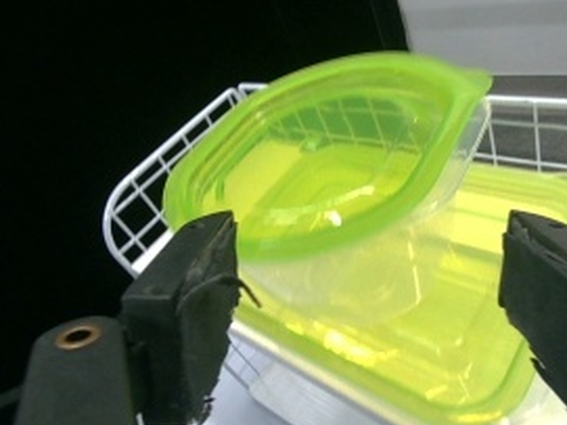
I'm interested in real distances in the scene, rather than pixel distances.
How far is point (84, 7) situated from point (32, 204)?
1.456 ft

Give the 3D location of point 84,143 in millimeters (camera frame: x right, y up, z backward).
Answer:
(-453, 158, -1101)

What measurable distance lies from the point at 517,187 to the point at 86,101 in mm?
1082

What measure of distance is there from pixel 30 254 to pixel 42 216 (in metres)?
0.088

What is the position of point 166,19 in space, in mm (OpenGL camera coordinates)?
(-285, 475, -1161)

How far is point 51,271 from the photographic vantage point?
1105mm

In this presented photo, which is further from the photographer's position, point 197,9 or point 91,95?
point 197,9

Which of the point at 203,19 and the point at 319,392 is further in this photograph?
the point at 203,19

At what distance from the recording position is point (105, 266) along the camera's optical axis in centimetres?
118.1

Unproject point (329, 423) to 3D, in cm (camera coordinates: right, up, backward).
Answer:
(4.0, -18.1, -38.3)

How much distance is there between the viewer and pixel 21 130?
3.316 ft

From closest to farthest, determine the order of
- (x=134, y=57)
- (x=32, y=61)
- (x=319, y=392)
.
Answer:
1. (x=319, y=392)
2. (x=32, y=61)
3. (x=134, y=57)

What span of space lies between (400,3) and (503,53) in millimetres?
457

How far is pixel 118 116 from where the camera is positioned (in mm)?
1137

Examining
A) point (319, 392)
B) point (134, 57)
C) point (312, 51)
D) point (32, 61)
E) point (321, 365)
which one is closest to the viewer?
point (321, 365)

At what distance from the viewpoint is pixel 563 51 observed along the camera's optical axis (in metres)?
1.499

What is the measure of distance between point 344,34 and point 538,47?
73.7 cm

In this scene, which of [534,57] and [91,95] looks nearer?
[91,95]

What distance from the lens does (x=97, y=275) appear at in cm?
117.2

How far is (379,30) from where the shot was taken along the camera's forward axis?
1407mm

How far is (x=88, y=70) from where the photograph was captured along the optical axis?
1.073 metres

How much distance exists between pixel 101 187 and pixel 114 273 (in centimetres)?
22.0

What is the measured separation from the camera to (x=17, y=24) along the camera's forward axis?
0.968 m
